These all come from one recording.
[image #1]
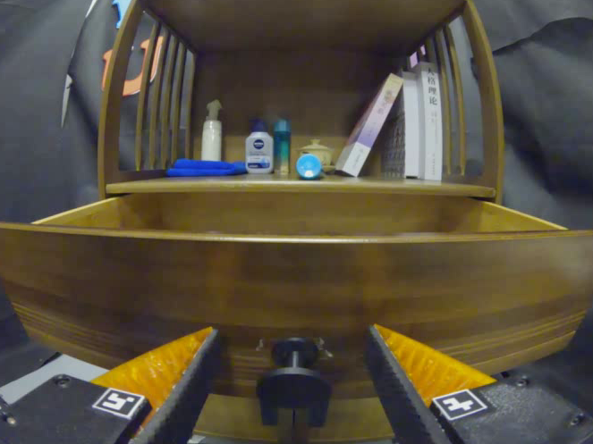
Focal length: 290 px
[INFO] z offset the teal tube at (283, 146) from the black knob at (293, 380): 52.5cm.
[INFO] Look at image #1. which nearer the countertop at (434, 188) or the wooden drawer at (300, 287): The wooden drawer.
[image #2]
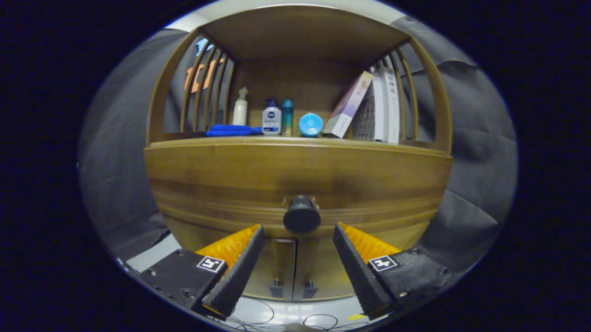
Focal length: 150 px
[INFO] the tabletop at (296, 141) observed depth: 16.2cm.
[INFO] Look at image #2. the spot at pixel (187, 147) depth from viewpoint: 15.2cm.
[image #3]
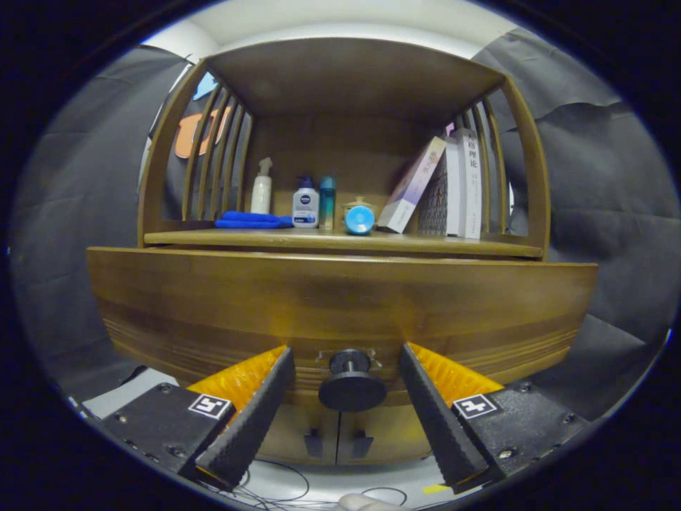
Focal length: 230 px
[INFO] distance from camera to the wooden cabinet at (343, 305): 13.7cm.
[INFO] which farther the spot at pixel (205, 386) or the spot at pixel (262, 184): The spot at pixel (262, 184).
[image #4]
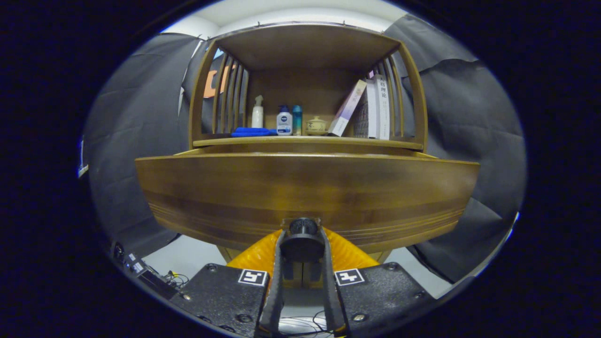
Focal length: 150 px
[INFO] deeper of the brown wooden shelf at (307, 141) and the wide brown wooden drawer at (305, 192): The brown wooden shelf.
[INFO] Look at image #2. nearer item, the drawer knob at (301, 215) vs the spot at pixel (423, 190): The drawer knob at (301, 215).
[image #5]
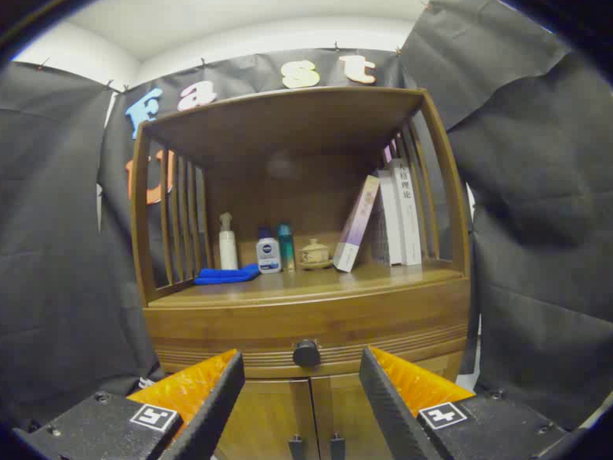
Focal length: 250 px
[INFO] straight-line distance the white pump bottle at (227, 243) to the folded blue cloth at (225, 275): 13.7cm.
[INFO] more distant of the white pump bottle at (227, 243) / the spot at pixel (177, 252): The white pump bottle at (227, 243).
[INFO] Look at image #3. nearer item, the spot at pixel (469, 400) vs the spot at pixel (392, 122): The spot at pixel (469, 400).
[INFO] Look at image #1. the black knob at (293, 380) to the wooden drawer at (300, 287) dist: 5.2cm.
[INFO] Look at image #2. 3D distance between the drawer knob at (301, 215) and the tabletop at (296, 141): 9.0cm.
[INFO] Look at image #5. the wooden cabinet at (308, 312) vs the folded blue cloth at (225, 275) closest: The wooden cabinet.
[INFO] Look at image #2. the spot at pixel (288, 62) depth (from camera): 42.6cm.
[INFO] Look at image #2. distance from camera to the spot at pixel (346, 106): 31.7cm.
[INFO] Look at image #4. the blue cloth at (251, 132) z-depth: 46.6cm.
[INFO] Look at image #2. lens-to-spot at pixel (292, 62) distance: 42.7cm.
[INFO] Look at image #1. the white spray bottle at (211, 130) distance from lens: 60.3cm.
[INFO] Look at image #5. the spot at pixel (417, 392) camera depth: 7.8cm.
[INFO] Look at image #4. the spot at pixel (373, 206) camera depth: 13.3cm.
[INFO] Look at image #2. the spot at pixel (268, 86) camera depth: 45.4cm.
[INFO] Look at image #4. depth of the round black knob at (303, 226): 11.4cm.
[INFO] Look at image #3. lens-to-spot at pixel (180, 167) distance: 80.0cm.
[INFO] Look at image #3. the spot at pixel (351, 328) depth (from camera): 14.0cm.
